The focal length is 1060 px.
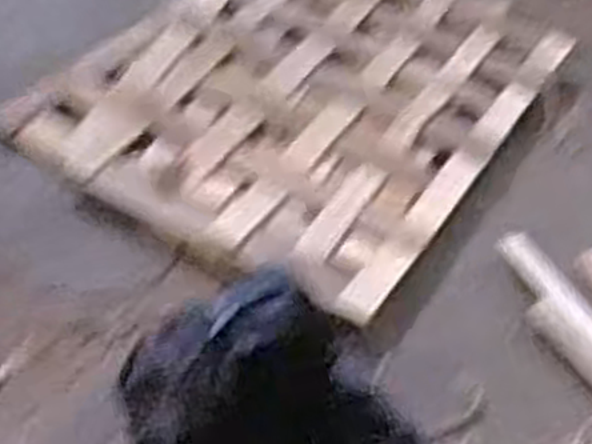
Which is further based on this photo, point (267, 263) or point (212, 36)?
point (212, 36)

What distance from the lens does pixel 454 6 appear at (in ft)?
2.820

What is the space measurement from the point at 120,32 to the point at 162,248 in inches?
8.91

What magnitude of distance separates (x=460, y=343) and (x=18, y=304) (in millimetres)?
266

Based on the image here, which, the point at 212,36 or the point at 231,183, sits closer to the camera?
the point at 231,183

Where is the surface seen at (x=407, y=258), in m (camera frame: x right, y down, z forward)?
(0.070, 0.023, 0.668)

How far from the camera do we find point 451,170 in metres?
0.726

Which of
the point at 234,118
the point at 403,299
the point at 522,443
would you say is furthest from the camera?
the point at 234,118

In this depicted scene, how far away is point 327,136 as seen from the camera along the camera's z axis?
2.412ft

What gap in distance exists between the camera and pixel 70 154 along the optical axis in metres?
0.704

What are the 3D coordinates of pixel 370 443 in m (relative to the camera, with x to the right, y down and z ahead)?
(0.031, 0.093, 0.446)

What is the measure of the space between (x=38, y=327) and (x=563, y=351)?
31.3 cm

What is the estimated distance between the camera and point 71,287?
64.0 centimetres

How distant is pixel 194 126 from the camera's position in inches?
28.98

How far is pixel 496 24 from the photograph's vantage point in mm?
860

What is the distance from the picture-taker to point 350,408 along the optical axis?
448 millimetres

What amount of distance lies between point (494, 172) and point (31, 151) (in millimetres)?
319

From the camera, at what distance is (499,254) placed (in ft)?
2.254

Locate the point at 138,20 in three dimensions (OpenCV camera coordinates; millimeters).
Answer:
(-123, -157, 829)

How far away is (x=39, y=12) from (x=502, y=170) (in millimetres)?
380

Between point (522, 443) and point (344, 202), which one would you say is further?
point (344, 202)

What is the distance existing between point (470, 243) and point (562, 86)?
20.2cm

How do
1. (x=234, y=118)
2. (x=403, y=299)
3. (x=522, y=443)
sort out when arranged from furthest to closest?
(x=234, y=118) → (x=403, y=299) → (x=522, y=443)
